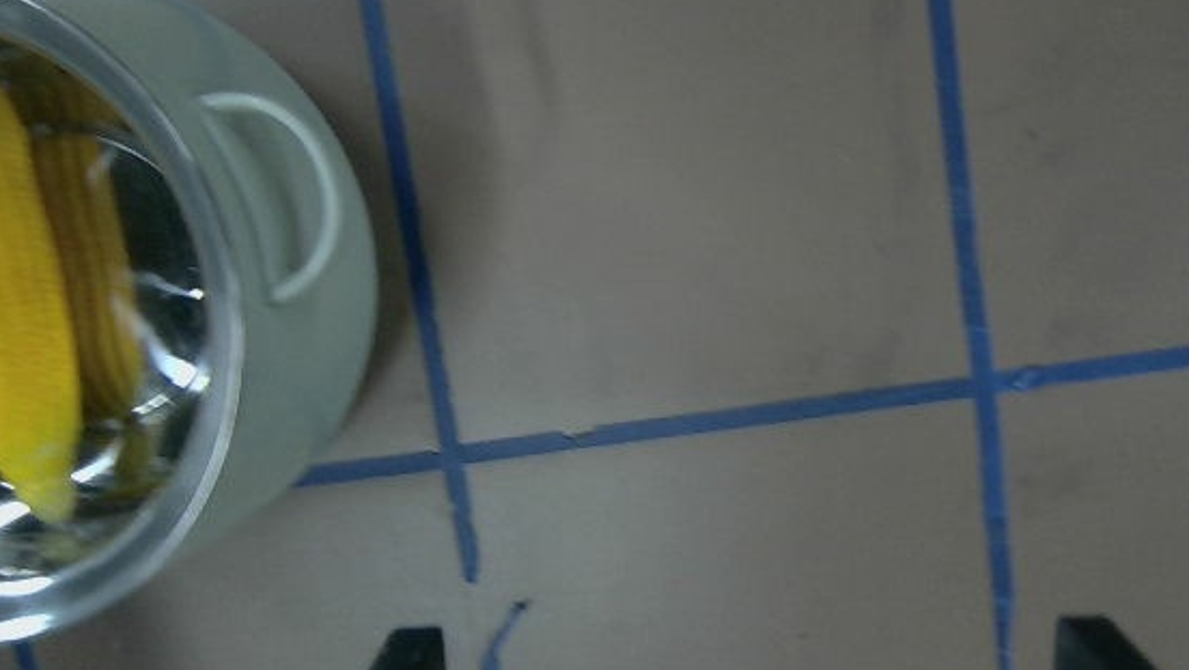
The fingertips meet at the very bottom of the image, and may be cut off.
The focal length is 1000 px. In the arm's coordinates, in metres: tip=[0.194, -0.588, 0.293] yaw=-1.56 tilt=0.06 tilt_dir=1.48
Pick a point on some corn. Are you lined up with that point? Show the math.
Corn: pixel (20, 304)
Going straight down, the gripper lands at: (742, 349)
Offset right in the picture ≈ -0.278 m
Offset up in the picture ≈ 0.034 m
Picture right, in the arm's axes = (cos(yaw), sin(yaw)) = (cos(-1.56), sin(-1.56)) = (0.011, -1.000)
Picture up, in the arm's axes = (-sin(yaw), cos(yaw)) = (1.000, 0.011)
Move = offset right × picture right + offset up × picture up = -0.278 × (0.011, -1.000) + 0.034 × (1.000, 0.011) = (0.031, 0.278) m
New position = tip + move = (0.194, -0.588) + (0.031, 0.278) = (0.225, -0.310) m
Length of the move = √(0.031² + 0.278²) = 0.280 m
Lined up (within 0.02 m)? 0.280 ≥ 0.02, so no
